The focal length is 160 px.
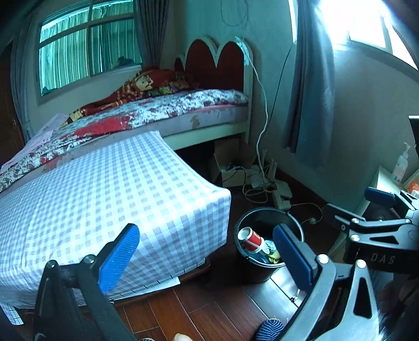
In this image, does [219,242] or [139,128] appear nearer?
[219,242]

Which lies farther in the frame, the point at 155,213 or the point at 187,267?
the point at 187,267

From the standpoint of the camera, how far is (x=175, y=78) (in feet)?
4.41

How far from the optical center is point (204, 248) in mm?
405

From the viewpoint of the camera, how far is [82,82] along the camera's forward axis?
1298 mm

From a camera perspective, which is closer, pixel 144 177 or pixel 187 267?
pixel 144 177

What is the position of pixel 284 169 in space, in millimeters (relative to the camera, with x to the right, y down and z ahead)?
(543, -62, 997)

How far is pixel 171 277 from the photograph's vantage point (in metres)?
0.42

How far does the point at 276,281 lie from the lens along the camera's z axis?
0.52 m

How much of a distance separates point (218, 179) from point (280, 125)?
535 millimetres

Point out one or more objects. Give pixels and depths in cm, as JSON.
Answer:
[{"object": "black bin", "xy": [264, 218], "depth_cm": 56.3}, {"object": "checked cloth", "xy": [104, 205], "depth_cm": 31.6}, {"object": "bed", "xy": [157, 112], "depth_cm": 74.4}, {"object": "red paper cup", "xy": [251, 239], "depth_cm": 46.7}, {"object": "grey curtain", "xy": [311, 86], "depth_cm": 49.6}]

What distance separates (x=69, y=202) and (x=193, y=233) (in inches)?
14.06

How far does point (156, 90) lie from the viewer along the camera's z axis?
1313 mm

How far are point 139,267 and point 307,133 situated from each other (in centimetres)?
78.3

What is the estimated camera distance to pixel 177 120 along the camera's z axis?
803 mm

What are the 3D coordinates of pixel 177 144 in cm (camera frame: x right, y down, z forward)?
(-15.1, -19.7, 89.4)

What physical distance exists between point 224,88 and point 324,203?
109.9cm

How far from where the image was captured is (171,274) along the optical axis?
1.309 feet
